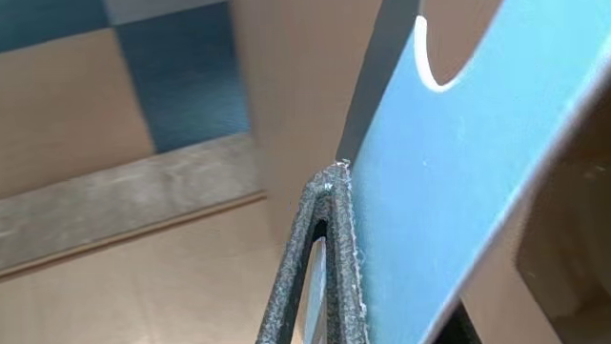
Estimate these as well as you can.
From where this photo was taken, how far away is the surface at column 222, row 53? 74.9 inches.
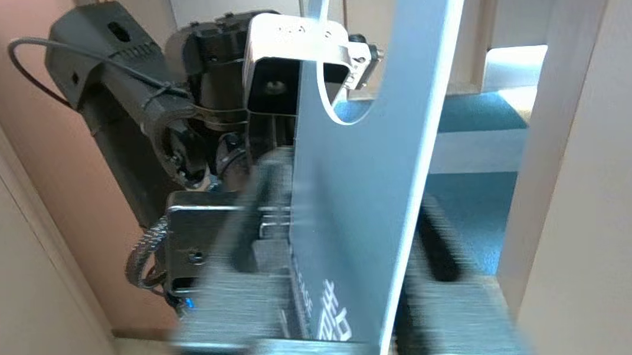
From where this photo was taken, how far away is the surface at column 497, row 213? 64.9 inches.
